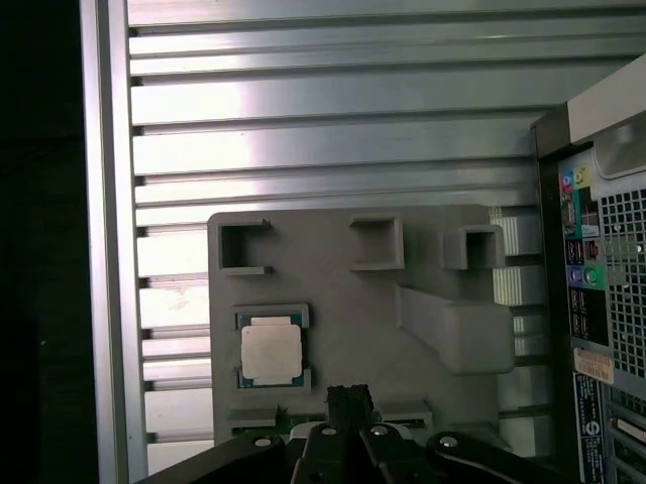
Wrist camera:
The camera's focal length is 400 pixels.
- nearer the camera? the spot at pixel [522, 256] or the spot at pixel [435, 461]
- The spot at pixel [435, 461]
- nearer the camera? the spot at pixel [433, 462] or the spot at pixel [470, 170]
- The spot at pixel [433, 462]
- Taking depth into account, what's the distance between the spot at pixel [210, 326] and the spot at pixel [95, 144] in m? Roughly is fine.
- 0.17 m
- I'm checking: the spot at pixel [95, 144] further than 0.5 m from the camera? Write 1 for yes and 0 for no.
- 0
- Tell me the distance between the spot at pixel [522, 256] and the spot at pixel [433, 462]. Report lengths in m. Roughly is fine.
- 0.25 m
